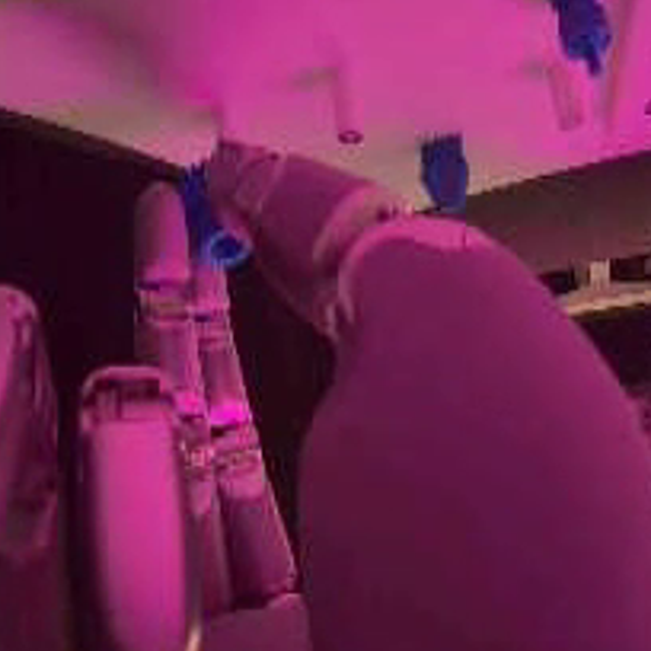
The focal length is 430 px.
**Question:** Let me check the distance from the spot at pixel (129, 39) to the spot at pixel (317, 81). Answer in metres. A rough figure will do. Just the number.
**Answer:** 0.06

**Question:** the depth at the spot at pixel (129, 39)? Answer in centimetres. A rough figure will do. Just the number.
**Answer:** 9

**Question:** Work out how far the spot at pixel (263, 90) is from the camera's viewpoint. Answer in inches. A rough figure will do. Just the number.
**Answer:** 5

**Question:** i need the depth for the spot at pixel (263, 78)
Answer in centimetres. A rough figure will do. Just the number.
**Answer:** 12

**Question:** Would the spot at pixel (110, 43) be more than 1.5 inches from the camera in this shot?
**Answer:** Yes.

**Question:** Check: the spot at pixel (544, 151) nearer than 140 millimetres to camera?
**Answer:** No.

